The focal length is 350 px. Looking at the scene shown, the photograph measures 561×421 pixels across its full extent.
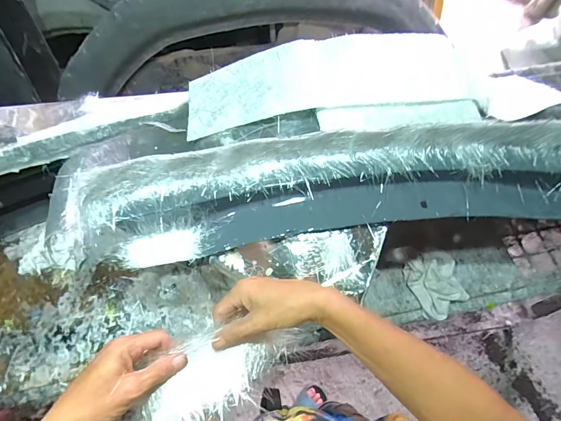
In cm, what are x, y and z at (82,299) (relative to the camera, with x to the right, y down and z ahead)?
(-38.1, 17.2, 70.7)

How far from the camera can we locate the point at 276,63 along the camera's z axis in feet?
2.003

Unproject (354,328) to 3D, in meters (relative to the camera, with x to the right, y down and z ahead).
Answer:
(0.079, 0.124, 0.371)

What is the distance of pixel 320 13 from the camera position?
1.531 metres

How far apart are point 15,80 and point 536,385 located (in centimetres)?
228.2

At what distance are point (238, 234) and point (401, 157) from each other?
0.275m

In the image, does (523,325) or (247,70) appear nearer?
(247,70)

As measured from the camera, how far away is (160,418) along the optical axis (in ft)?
1.216

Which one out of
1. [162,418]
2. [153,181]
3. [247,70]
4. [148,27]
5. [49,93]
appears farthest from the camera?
[49,93]

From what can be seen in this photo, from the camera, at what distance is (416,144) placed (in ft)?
1.732

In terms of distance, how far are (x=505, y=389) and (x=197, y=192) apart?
1.448 m

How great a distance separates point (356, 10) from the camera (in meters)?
1.535

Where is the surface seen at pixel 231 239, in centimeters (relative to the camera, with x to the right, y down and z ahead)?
(-7.2, 4.4, 53.7)

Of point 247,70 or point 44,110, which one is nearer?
point 247,70

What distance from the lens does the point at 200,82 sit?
2.148 ft

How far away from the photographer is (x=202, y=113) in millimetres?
622

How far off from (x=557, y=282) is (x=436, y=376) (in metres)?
0.555

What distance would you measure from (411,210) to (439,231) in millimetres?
265

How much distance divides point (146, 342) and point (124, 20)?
4.319 feet

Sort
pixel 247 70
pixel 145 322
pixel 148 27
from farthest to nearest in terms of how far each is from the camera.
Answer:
pixel 148 27
pixel 145 322
pixel 247 70

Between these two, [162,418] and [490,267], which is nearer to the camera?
[162,418]

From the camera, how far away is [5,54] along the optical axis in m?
1.290

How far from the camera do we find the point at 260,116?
1.899ft
